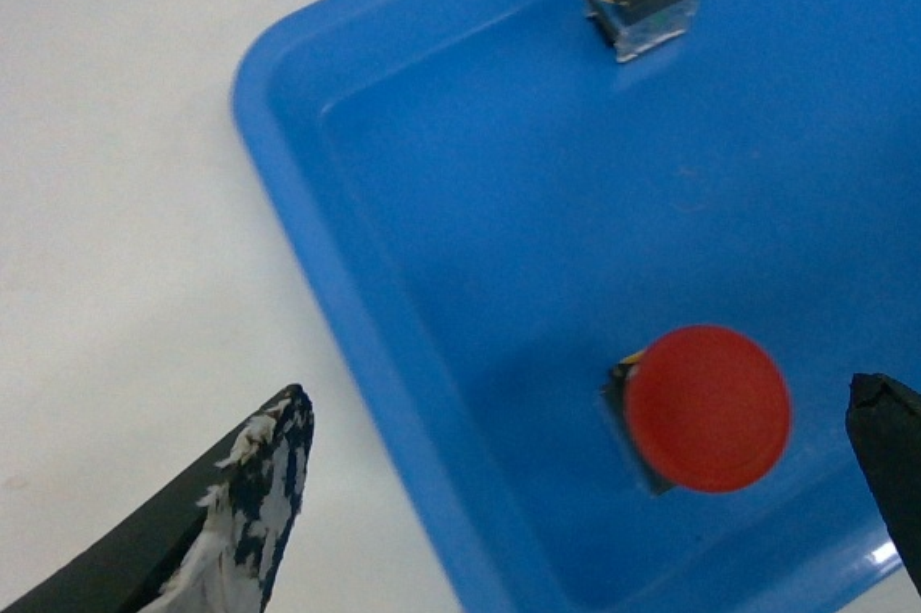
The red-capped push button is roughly 0.038 meters across.
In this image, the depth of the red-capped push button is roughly 0.146 meters.
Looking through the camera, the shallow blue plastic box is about 0.227 meters away.
